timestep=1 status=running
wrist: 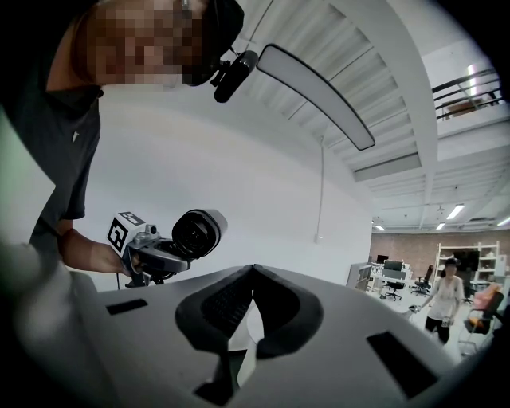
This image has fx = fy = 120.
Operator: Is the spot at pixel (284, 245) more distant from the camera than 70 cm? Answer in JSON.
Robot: {"value": true}
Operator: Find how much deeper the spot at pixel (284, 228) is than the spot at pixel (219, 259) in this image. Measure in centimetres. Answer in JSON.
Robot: {"value_cm": 21.3}
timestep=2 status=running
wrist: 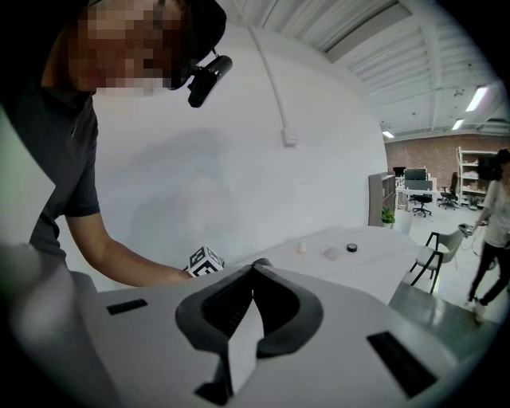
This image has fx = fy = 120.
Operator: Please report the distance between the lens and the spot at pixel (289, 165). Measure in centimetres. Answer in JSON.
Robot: {"value_cm": 62.8}
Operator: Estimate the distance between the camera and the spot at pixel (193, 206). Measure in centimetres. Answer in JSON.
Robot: {"value_cm": 49.9}
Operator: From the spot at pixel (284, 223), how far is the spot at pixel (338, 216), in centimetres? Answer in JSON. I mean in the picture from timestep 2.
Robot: {"value_cm": 49.4}
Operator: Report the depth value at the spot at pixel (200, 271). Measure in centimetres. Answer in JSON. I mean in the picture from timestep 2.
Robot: {"value_cm": 26.5}
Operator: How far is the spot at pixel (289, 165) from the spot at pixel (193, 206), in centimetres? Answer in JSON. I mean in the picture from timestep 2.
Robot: {"value_cm": 52.6}
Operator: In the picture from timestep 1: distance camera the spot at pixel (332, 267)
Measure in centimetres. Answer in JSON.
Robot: {"value_cm": 115.6}
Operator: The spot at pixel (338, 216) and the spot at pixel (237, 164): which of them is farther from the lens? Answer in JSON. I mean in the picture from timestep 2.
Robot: {"value": "spot at pixel (338, 216)"}
